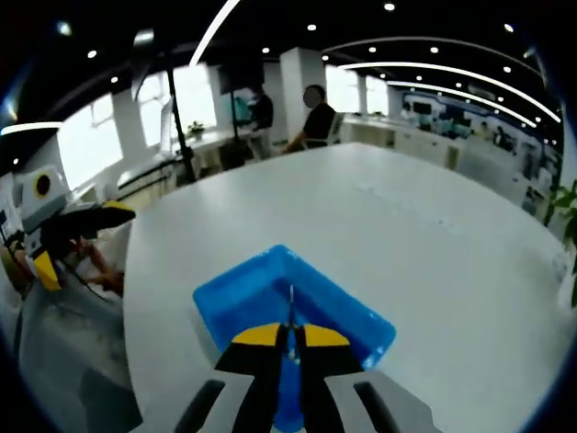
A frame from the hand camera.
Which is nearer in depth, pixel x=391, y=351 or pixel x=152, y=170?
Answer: pixel x=391, y=351
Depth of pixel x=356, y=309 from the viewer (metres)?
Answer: 0.15
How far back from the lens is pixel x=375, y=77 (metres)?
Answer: 4.42
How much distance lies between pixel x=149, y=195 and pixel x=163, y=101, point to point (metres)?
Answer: 1.90
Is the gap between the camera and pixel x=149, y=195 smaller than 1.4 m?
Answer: No.
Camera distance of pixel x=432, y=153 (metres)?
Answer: 1.80
